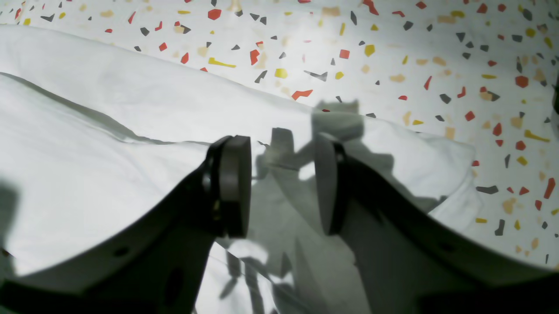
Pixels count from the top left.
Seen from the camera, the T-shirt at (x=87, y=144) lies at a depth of 23.9cm.
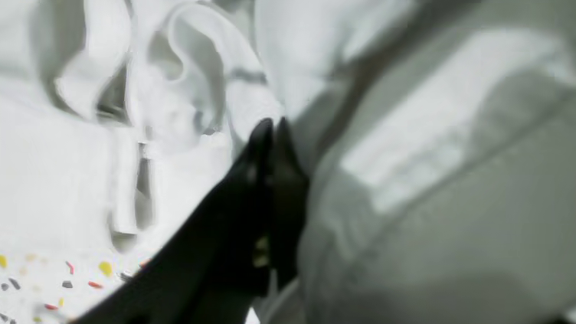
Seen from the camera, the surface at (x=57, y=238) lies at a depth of 30.4cm.
